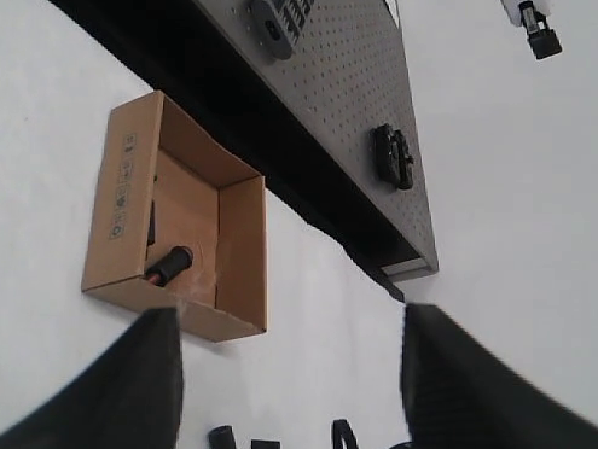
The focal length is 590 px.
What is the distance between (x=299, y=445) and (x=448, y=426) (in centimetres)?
51.9

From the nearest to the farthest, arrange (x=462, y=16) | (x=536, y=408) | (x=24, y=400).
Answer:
1. (x=536, y=408)
2. (x=24, y=400)
3. (x=462, y=16)

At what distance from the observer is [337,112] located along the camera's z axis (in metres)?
0.758

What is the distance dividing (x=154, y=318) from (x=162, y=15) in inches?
17.97

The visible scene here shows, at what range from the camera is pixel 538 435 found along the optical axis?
0.244 feet

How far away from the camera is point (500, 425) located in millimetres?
77

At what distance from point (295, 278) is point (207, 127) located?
191 mm

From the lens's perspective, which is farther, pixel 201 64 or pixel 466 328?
pixel 466 328

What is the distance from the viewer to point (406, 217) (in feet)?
3.039

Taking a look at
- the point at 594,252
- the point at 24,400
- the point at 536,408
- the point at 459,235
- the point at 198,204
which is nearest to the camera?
the point at 536,408

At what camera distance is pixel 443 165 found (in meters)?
1.099

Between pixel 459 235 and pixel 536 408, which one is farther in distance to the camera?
pixel 459 235

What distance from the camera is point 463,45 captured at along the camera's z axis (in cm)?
118.8

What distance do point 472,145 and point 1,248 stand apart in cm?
90.0

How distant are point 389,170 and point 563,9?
539 millimetres

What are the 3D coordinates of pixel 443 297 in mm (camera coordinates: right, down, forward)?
(237, 119, 998)

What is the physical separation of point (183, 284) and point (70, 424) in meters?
0.405

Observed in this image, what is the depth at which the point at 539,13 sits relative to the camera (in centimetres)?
69.8

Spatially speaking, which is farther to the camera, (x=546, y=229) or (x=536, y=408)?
(x=546, y=229)

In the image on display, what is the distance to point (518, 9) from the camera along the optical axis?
694mm

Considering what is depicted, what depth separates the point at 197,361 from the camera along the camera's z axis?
0.475m

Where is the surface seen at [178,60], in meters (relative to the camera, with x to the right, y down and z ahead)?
(-0.115, -0.156, 0.556)

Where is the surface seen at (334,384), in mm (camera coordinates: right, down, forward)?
(39, 177, 679)
